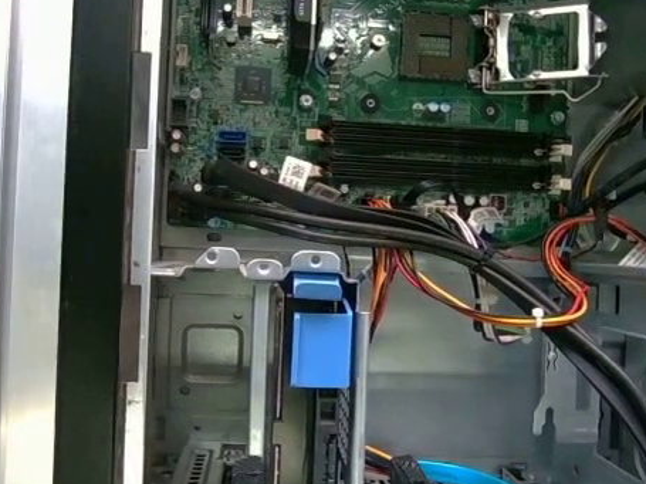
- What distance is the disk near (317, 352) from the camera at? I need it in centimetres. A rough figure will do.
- 20 centimetres
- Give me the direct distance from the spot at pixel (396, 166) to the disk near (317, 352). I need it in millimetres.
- 171 millimetres
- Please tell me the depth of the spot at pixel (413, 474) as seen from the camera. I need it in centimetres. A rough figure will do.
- 13 centimetres
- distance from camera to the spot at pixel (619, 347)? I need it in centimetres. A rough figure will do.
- 30 centimetres
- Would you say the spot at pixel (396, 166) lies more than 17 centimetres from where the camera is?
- yes
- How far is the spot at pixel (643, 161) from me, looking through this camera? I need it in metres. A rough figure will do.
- 0.35 metres
